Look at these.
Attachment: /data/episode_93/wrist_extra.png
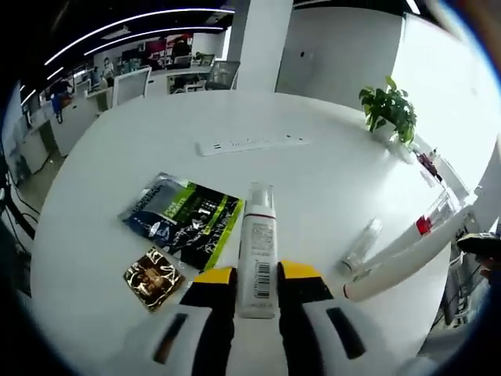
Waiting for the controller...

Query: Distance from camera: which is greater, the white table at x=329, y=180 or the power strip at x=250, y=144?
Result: The power strip.
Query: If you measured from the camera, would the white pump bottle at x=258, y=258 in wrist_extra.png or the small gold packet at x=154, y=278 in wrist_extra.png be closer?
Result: The white pump bottle.
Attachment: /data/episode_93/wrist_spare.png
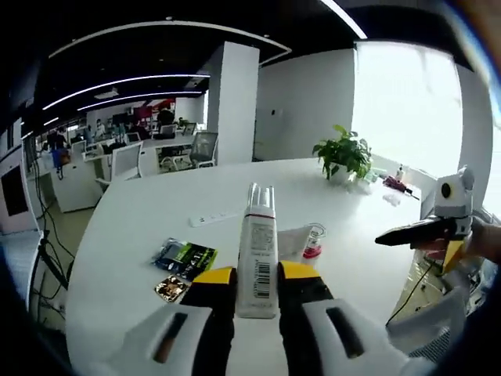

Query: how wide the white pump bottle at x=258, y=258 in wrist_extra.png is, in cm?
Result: About 2.6 cm.
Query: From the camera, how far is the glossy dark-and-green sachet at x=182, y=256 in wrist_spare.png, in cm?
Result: About 37.3 cm.
